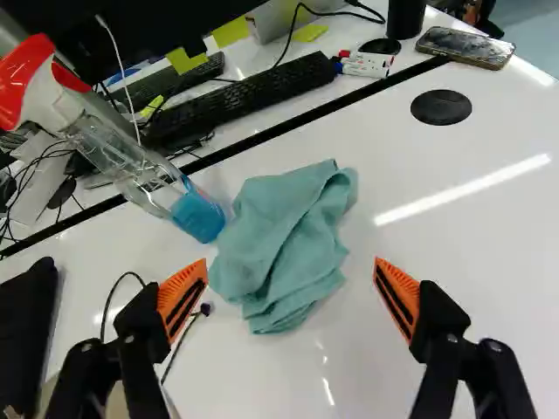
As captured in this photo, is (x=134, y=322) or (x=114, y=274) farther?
(x=114, y=274)

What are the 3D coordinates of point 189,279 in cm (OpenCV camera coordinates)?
(-7.1, 4.6, 15.1)

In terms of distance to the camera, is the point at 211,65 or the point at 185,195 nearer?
the point at 185,195

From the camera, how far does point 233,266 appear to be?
0.250 m

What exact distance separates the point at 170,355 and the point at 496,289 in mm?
399

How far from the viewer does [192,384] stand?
0.251 meters

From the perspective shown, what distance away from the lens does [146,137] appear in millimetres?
469

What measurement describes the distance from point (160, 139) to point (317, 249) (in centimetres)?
43.3

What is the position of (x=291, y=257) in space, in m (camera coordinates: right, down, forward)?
(0.005, 0.048, 0.247)

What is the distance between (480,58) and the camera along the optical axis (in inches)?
14.29

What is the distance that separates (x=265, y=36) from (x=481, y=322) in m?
0.767

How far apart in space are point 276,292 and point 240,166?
0.264 meters

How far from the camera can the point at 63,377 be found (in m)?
0.085

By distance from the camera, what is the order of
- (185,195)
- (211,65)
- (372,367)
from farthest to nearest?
(211,65) → (185,195) → (372,367)

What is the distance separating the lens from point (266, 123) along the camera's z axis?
44.2 centimetres

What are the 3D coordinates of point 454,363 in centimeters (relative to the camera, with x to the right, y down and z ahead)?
(7.5, 6.6, 9.1)

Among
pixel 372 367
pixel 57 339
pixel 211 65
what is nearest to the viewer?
pixel 372 367

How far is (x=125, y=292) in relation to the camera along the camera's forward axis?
0.337 meters

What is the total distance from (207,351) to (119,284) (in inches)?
8.23

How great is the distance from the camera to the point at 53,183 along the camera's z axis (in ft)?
1.659

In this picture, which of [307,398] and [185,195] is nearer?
[307,398]

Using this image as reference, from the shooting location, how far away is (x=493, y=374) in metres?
0.086

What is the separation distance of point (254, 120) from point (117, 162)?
308 millimetres
